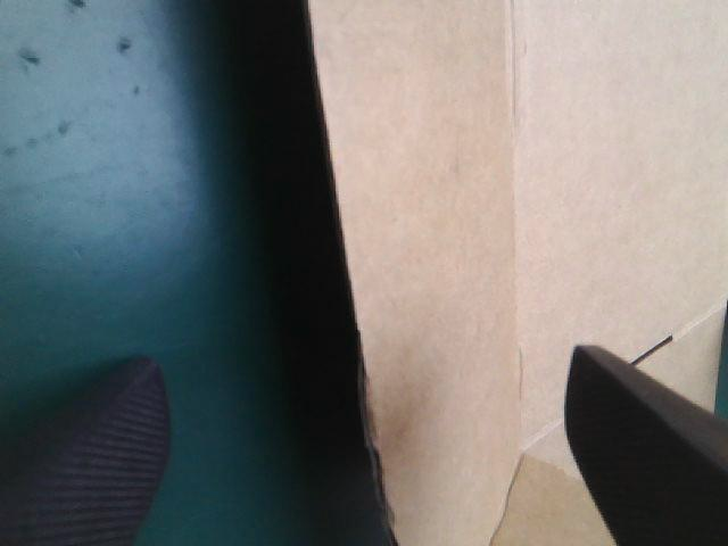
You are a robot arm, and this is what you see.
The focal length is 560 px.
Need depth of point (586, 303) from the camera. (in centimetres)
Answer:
Its depth is about 23.2 cm.
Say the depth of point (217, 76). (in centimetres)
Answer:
It's about 12.6 cm away.
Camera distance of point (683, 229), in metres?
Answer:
Roughly 0.271 m from the viewpoint.
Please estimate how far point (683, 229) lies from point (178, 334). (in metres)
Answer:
Looks like 0.243 m.
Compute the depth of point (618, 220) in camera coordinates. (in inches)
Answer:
It's about 9.2 in away.
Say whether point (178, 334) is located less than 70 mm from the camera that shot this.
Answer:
no
